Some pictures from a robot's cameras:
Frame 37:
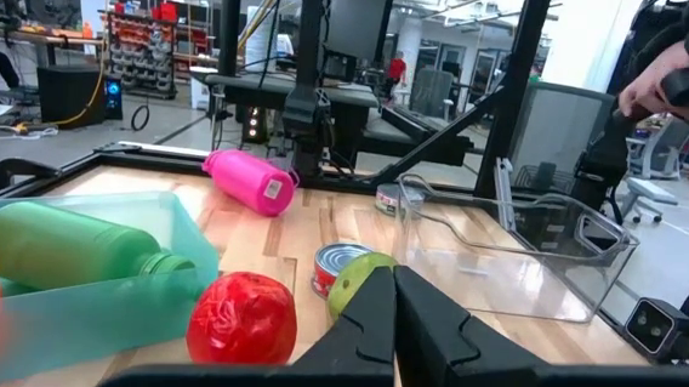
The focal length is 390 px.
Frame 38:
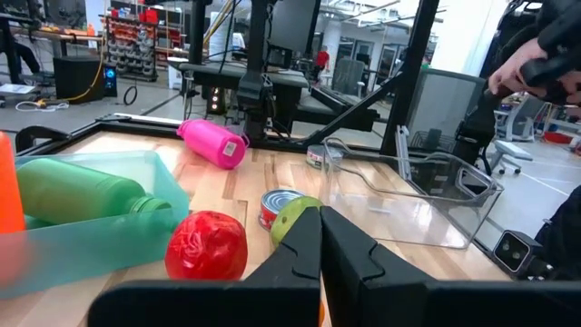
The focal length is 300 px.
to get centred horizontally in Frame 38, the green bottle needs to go right.
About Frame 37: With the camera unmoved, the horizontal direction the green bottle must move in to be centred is right.
